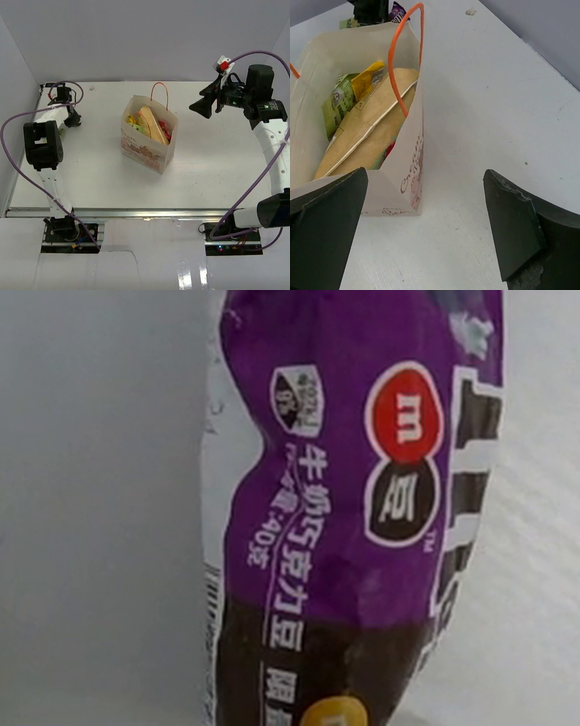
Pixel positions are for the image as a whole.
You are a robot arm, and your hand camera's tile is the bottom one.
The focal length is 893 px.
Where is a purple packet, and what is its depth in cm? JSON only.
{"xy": [352, 520], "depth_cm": 9.9}
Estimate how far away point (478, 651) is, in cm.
15.8
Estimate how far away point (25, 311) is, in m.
0.131
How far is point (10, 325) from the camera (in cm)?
13.2
